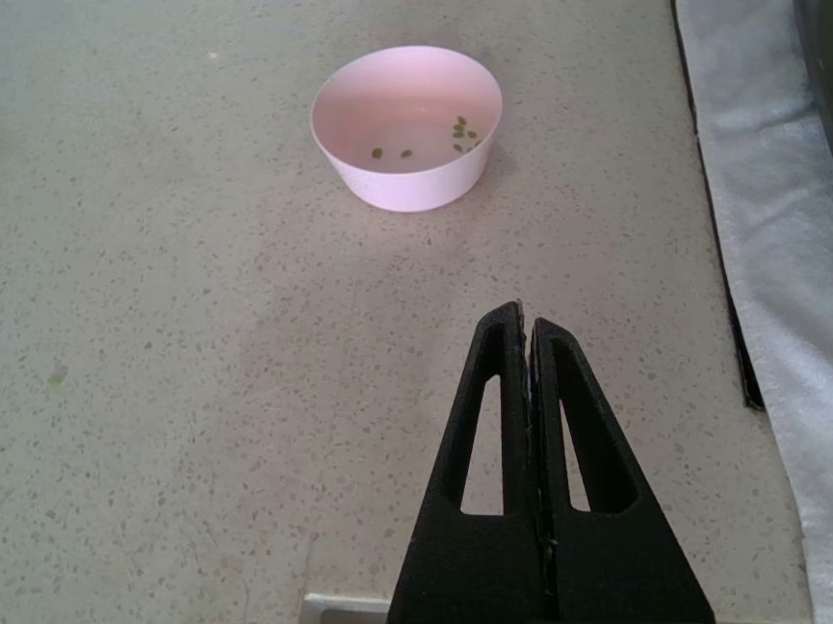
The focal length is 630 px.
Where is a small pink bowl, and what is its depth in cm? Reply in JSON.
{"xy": [410, 182], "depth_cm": 37.7}
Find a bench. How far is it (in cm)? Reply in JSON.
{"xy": [131, 336], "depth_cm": 37.6}
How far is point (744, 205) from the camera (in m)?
0.400
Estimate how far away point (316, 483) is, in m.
0.325
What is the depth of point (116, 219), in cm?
42.4
